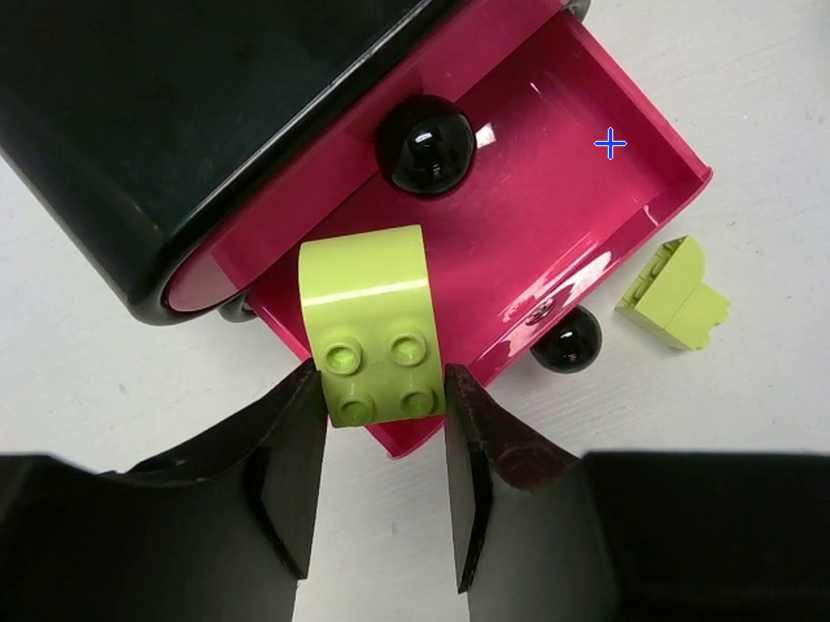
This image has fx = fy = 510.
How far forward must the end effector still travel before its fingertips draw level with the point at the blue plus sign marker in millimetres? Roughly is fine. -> approx. 119 mm
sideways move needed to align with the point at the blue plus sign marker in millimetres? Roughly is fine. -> right: 95 mm
